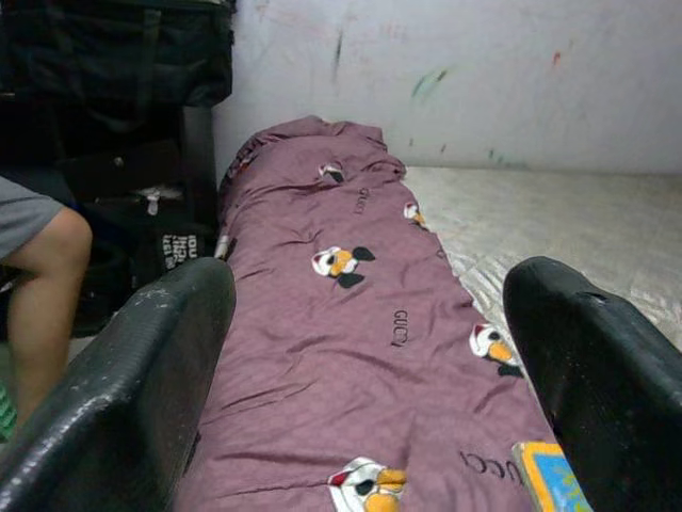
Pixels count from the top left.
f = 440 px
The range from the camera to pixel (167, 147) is 98.5cm.
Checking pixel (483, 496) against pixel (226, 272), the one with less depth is pixel (226, 272).
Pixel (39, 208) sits 76.6cm from the camera.
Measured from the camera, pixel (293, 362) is 58.1cm away.
